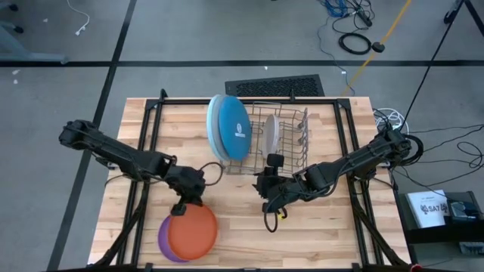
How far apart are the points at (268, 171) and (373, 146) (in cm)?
30.0
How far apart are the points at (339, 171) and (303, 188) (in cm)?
10.1
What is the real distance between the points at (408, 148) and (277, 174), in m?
0.375
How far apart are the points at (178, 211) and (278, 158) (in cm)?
36.1
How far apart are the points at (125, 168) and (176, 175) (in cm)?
27.4
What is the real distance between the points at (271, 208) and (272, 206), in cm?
0.7
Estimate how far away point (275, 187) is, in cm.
62.8
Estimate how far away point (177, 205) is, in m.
0.790
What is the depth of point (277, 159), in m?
0.751
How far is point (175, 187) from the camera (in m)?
0.793
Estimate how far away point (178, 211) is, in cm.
77.0
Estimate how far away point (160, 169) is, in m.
0.740
